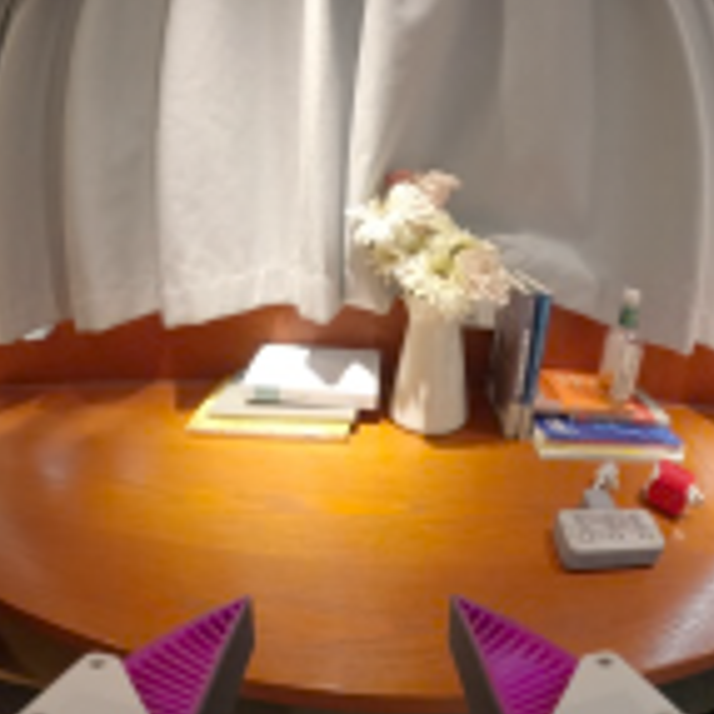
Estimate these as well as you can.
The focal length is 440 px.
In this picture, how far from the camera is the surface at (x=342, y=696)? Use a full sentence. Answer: The surface at (x=342, y=696) sits 0.288m from the camera.
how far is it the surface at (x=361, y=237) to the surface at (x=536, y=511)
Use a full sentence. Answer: Measured point to point, the surface at (x=361, y=237) and the surface at (x=536, y=511) are 0.421m apart.
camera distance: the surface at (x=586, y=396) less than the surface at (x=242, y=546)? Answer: Nope.
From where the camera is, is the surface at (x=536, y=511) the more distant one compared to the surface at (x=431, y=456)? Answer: Nope.
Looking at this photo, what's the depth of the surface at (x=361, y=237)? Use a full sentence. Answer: The scene depth at the surface at (x=361, y=237) is 0.567m.
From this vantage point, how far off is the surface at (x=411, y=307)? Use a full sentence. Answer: Seen from the camera, the surface at (x=411, y=307) lies at a depth of 0.653m.
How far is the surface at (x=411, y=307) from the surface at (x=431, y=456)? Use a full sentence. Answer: The direct distance between the surface at (x=411, y=307) and the surface at (x=431, y=456) works out to 0.224m.
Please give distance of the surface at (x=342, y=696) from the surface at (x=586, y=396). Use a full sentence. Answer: From the surface at (x=342, y=696) to the surface at (x=586, y=396) it is 0.615m.
